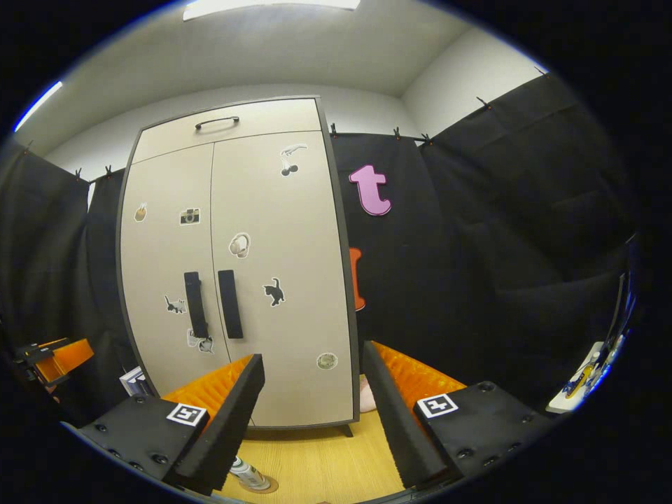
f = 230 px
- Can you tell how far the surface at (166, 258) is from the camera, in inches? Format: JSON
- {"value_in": 14.4}
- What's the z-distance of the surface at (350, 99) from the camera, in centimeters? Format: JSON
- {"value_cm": 143.9}
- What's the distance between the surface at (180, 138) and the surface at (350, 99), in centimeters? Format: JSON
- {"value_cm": 160.0}
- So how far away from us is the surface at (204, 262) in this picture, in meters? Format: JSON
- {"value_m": 0.381}
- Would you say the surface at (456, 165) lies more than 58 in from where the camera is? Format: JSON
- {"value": false}
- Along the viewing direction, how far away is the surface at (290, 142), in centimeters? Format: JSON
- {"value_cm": 42.9}
